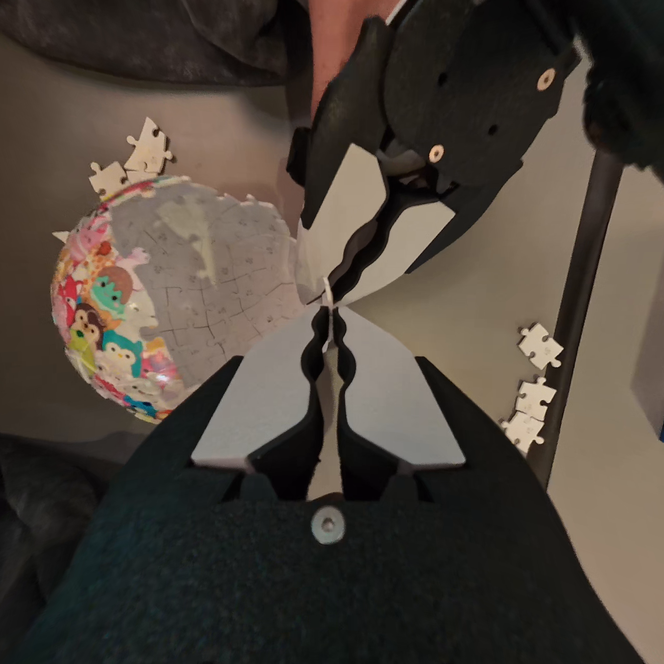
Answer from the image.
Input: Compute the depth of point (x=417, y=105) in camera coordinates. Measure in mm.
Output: The depth is 101 millimetres.
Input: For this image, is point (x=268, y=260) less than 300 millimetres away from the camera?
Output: yes
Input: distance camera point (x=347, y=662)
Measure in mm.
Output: Somewhere near 36 millimetres.
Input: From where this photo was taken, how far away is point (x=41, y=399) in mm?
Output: Maybe 230 millimetres.
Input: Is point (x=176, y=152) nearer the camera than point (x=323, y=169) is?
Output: no
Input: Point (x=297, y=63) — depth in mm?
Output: Approximately 207 millimetres.
